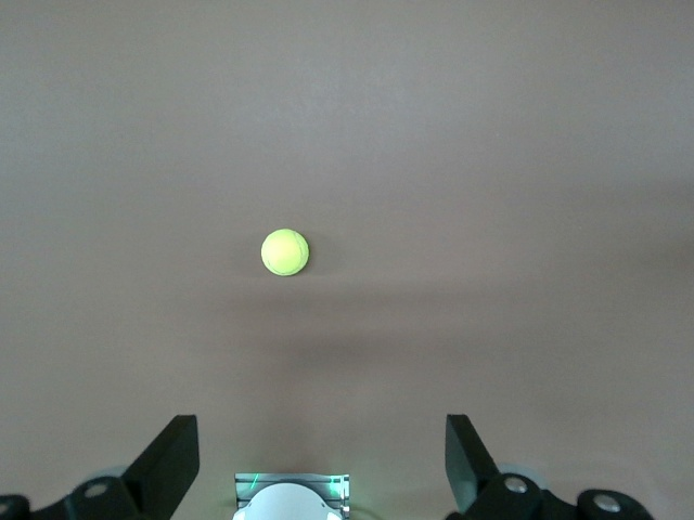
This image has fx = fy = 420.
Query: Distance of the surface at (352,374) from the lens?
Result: 0.669 metres
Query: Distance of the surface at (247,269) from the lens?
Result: 0.637 metres
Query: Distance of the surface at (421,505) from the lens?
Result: 0.716 metres
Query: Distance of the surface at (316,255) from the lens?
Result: 0.632 metres
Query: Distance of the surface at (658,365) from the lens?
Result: 0.660 metres
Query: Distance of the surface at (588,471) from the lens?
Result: 0.699 metres
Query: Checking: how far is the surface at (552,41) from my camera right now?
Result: 0.569 metres
